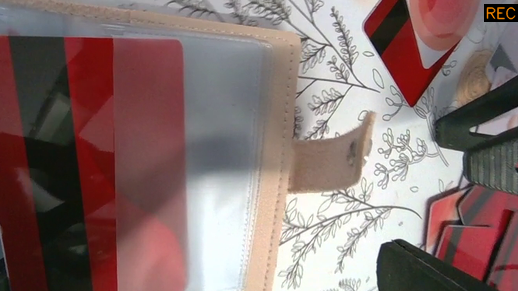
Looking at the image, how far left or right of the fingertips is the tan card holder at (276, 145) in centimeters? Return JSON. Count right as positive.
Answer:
{"right_cm": 2.0}
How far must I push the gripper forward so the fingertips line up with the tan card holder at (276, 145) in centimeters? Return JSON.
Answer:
{"answer_cm": 3.7}
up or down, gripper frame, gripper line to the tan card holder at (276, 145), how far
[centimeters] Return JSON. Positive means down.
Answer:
{"down_cm": -1.7}
